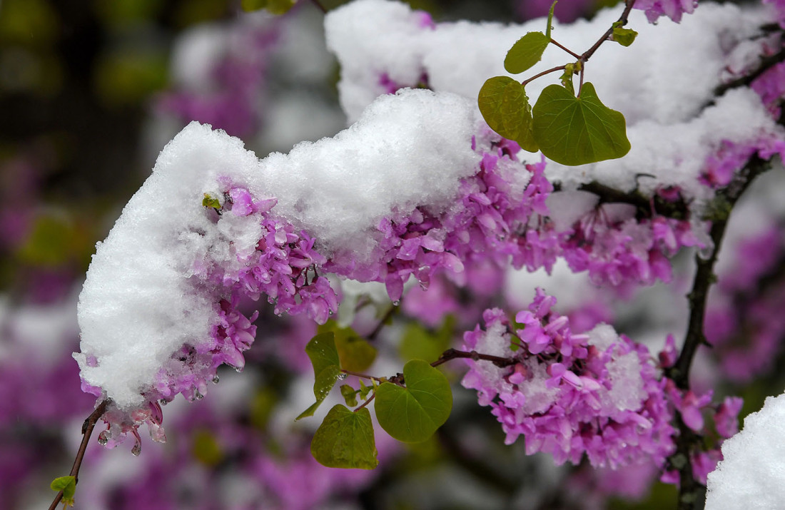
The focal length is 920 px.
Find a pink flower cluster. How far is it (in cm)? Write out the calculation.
Pixel: (463, 226)
Opposite edges: (337, 273), (551, 185)
Size in pixels = √((551 - 337)² + (273 - 185)²) = 231 px
Actual size ≈ 9.3 cm
Depth = focal length · actual size / size in pixels = 920 · 9.3 / 231 = 37.0 cm
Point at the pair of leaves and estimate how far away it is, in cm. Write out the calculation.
Pixel: (555, 122)
Opposite edges: (479, 100), (629, 143)
Size in pixels = √((629 - 479)² + (143 - 100)²) = 156 px
Actual size ≈ 5.9 cm
Depth = focal length · actual size / size in pixels = 920 · 5.9 / 156 = 34.8 cm
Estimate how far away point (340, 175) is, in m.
0.358
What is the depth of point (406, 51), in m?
0.442
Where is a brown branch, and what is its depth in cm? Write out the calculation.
Pixel: (696, 328)
Opposite edges: (677, 507), (756, 155)
Size in pixels = √((756 - 677)² + (507 - 155)²) = 361 px
Actual size ≈ 17.0 cm
Depth = focal length · actual size / size in pixels = 920 · 17.0 / 361 = 43.3 cm
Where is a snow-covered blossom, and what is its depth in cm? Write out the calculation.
Pixel: (571, 389)
Opposite edges: (465, 334), (673, 444)
Size in pixels = √((673 - 465)² + (444 - 334)²) = 235 px
Actual size ≈ 9.7 cm
Depth = focal length · actual size / size in pixels = 920 · 9.7 / 235 = 38.0 cm
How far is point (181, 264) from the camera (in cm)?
34.8
